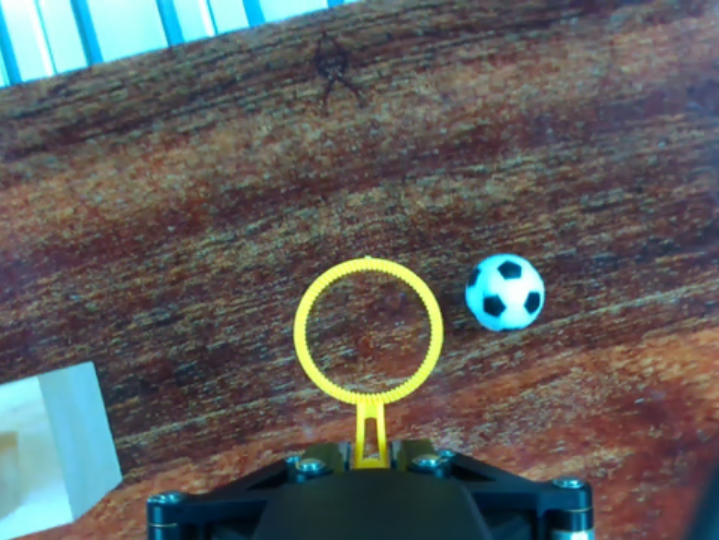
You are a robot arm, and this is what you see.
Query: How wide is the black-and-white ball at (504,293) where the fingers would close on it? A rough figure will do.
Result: 3 cm
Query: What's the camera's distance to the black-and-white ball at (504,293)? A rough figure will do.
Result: 29 cm
